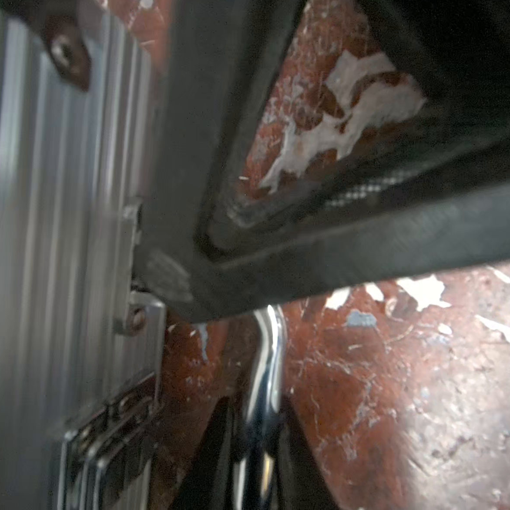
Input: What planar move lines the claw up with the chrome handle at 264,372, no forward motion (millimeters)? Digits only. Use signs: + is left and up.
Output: -3, +21
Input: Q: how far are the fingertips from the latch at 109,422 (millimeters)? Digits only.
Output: 43
